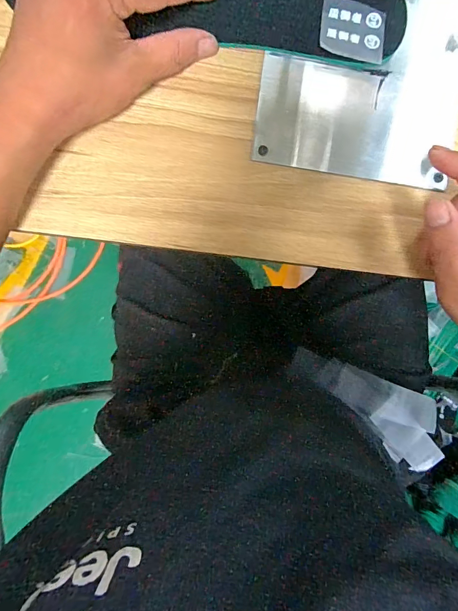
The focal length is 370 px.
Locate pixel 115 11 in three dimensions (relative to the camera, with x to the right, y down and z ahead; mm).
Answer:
(-58, -155, 200)

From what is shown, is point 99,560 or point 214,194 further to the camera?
point 214,194

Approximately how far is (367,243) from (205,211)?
117mm

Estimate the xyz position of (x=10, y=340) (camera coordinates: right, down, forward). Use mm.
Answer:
(-608, 96, 1141)

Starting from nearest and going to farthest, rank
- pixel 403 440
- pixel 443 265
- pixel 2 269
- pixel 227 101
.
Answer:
pixel 443 265, pixel 227 101, pixel 403 440, pixel 2 269

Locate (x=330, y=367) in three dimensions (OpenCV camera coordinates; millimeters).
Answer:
(131, 78, 454)

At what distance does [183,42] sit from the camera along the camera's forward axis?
0.750ft

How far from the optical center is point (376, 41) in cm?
22.9

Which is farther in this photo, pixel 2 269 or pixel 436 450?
pixel 2 269

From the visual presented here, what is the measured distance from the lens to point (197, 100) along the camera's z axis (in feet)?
0.82

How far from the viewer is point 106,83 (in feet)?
0.72

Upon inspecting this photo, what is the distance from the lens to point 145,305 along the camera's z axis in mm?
490

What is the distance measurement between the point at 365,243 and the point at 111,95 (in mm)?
187

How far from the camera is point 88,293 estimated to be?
1094mm

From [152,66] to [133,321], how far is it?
325mm

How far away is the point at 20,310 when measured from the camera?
1115 mm

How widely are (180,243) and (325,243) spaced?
0.335 ft

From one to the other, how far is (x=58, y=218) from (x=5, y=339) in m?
1.02

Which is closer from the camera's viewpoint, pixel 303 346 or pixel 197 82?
pixel 197 82

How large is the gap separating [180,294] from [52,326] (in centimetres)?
77.8

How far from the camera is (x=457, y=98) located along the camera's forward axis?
0.23 m

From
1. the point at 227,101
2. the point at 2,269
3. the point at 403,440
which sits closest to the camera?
the point at 227,101

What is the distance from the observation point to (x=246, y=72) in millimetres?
244
